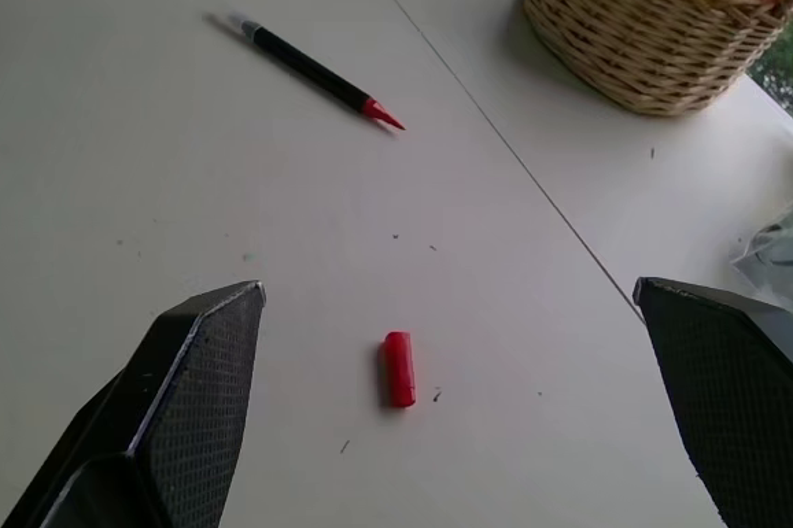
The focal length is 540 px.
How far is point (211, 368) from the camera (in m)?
0.08
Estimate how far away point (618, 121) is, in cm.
45.2
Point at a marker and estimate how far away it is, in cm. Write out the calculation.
Position in the image: (242, 25)
Edges: (228, 15), (402, 129)
Size in pixels = √((402 - 228)² + (129 - 15)²) = 208 px
Physical size ≈ 14.3 cm
Depth = focal length × physical size / size in pixels = 540 × 14.3 / 208 = 37.1 cm
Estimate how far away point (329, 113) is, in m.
0.34
